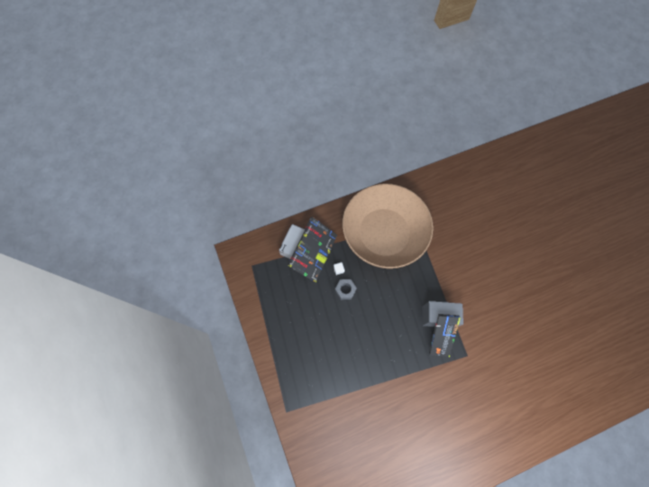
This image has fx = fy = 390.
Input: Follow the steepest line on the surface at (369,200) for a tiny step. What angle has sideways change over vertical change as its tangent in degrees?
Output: 46°
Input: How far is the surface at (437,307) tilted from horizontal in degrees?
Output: 0°
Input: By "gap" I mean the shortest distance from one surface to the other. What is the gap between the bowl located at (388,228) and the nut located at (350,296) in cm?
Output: 4.9 cm
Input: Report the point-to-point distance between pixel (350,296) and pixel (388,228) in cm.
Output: 18.2 cm
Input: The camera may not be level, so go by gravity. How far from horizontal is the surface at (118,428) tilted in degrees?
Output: 90°
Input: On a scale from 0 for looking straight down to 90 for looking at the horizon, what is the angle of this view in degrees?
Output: 19°
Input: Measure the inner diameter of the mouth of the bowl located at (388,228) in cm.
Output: 18.8 cm
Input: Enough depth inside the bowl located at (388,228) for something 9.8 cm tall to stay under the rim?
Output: No
